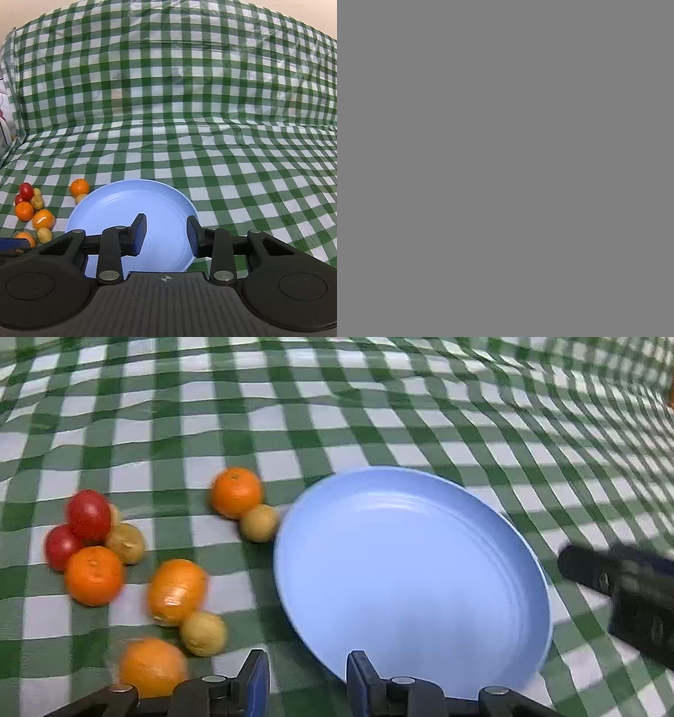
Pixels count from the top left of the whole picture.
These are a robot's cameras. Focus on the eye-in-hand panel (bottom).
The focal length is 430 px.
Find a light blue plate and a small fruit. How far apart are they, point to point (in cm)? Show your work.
Light blue plate: at (415, 576), depth ≈ 30.4 cm
Small fruit: at (258, 523), depth ≈ 29.9 cm
Gap in the image plane ≈ 11.8 cm
Depth gap = 30.4 - 29.9 = 0.5 cm
Total distance = √(gap in the image plane² + depth gap²) = √(11.8² + 0.5²) = 11.8 cm
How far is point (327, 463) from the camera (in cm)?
36.6
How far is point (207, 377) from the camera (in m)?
0.418
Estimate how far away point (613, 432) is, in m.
0.549
